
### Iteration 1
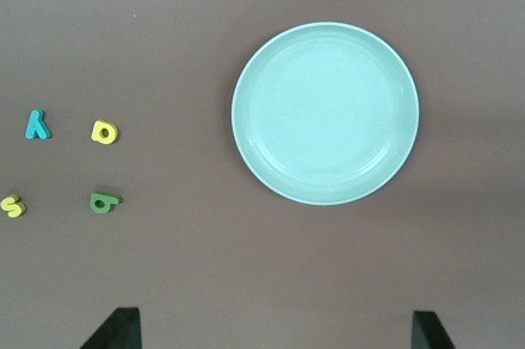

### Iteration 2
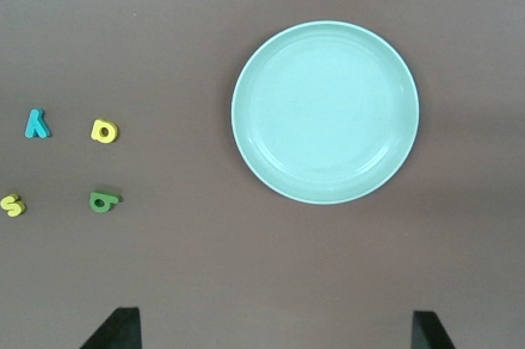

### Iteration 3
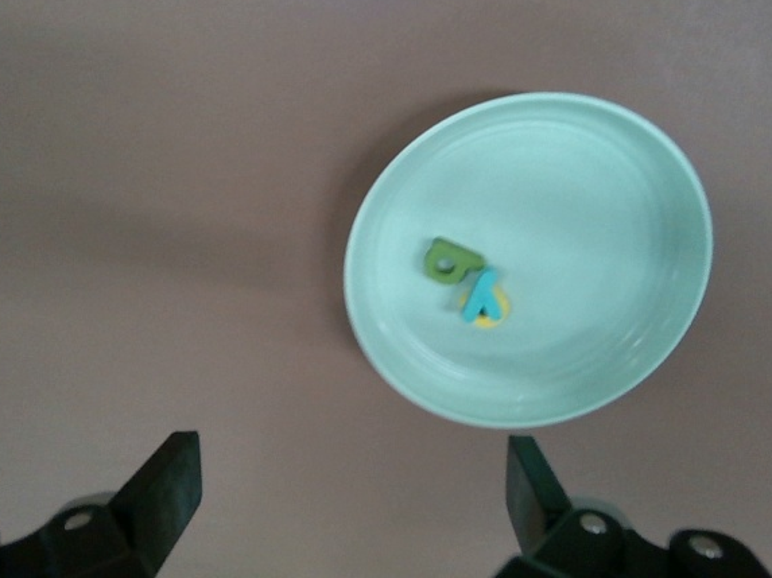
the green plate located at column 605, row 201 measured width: 8 in
